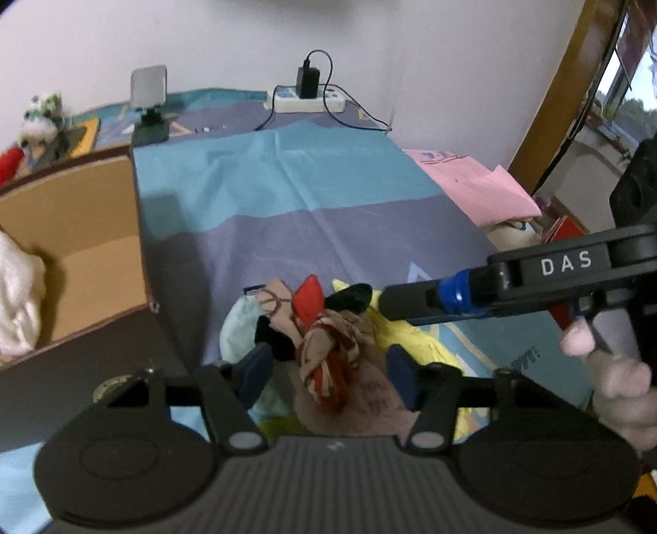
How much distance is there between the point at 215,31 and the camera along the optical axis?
452mm

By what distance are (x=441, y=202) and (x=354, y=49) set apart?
447 millimetres

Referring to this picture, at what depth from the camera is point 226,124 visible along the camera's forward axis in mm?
505

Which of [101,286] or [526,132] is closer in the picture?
[101,286]

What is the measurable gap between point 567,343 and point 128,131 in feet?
2.163

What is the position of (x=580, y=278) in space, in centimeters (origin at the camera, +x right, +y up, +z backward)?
(8.7, -0.3, -8.1)

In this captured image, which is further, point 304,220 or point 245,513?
point 304,220

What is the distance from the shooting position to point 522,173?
125.9 centimetres

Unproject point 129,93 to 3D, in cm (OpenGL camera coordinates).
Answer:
(-40.5, 35.4, -46.2)

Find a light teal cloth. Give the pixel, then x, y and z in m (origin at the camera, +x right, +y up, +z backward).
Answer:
(238, 326), at (-0.069, -0.045, -0.228)

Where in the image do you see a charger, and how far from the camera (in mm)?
(308, 80), 532 mm

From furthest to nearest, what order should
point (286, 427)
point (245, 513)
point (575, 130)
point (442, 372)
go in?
point (575, 130)
point (286, 427)
point (442, 372)
point (245, 513)

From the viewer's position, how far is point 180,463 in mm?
46

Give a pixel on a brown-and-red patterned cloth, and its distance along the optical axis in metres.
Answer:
[332, 352], 0.175 metres

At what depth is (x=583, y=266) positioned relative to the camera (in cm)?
8.1

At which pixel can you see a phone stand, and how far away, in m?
(149, 102), 0.411 m

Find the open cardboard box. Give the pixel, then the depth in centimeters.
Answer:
(78, 255), 25.7 centimeters

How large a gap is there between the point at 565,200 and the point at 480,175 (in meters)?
1.920

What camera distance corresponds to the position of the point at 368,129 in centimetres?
58.0

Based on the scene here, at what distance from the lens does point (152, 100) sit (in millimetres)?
413

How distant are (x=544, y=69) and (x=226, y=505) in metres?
1.408

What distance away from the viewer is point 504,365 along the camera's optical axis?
10.65 inches
